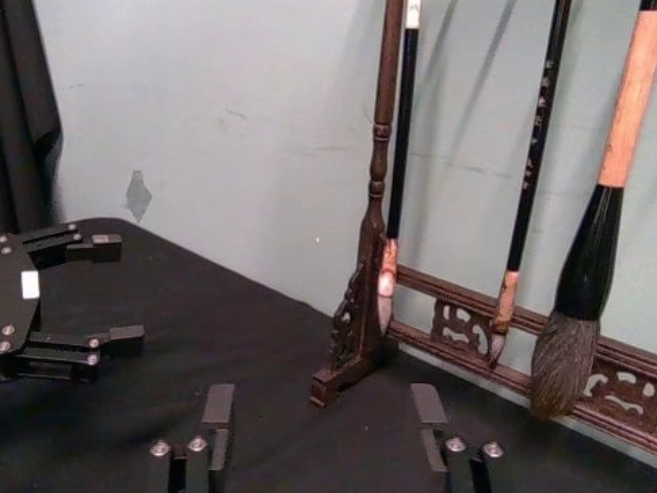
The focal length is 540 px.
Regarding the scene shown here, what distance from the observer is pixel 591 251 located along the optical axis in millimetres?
280

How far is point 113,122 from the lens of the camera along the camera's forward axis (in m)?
0.735

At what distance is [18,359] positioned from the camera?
25.7 centimetres

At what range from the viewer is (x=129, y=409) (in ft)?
1.279

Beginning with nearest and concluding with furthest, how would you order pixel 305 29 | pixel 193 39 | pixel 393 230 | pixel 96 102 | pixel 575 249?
pixel 575 249 < pixel 393 230 < pixel 305 29 < pixel 193 39 < pixel 96 102

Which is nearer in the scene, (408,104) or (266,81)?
(408,104)

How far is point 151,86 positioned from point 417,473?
1.764 feet

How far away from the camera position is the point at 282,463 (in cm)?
35.1

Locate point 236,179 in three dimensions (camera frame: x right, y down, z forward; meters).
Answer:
(-0.102, -0.074, 0.585)

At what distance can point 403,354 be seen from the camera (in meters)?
0.475

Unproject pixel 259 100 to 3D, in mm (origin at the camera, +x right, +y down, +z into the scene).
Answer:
(-70, -147, 531)

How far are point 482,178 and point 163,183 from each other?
0.441 metres

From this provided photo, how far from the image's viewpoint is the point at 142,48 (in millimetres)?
639

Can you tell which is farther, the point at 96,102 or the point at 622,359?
the point at 96,102

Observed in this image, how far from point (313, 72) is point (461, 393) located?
0.987 feet

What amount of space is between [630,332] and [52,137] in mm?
880

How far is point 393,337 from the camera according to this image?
16.04 inches

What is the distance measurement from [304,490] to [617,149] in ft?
0.854

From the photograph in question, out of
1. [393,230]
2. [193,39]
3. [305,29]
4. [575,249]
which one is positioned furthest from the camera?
[193,39]

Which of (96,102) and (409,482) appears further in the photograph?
(96,102)

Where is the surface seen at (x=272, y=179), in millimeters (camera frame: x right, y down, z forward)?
(-57, -69, 547)

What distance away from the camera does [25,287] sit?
277mm

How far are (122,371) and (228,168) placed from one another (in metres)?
0.254
